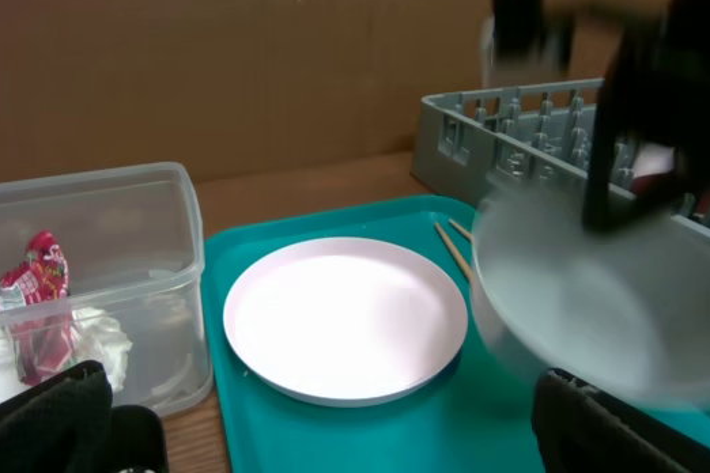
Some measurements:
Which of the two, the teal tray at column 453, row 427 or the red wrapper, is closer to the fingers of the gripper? teal tray
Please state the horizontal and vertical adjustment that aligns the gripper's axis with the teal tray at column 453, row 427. right by 8.2 cm, then down by 16.0 cm
